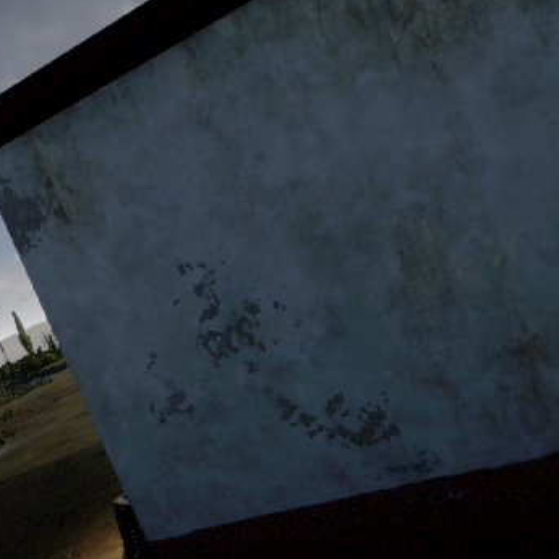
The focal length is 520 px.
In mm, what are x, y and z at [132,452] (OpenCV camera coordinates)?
(-1135, 1331, 3739)

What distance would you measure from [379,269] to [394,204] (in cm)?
39

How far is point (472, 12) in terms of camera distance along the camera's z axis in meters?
3.13

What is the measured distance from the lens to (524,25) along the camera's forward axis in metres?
3.10

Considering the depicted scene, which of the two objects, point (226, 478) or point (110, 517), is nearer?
point (226, 478)

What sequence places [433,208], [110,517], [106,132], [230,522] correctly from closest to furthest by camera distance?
[433,208] < [106,132] < [230,522] < [110,517]

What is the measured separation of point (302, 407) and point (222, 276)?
3.42 feet

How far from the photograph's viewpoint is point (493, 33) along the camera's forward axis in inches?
123

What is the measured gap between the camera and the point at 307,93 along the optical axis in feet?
10.8

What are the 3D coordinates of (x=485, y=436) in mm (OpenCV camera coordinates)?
(1274, 1004, 3370)

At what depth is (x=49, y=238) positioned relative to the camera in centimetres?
362

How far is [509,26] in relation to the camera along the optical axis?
311 centimetres

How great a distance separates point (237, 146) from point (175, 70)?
1.99 feet

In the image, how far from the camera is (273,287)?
11.3 ft

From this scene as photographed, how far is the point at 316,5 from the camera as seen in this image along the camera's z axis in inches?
127

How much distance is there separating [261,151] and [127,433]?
224 centimetres

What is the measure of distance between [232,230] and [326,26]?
4.14ft

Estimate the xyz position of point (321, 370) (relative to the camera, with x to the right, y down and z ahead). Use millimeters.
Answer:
(264, 613, 3464)

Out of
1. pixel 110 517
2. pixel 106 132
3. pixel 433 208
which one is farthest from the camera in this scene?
pixel 110 517

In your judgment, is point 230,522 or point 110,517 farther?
point 110,517

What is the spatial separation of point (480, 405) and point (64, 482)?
9.42 meters

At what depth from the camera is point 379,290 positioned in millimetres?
3353

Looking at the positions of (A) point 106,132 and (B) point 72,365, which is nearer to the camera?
(A) point 106,132
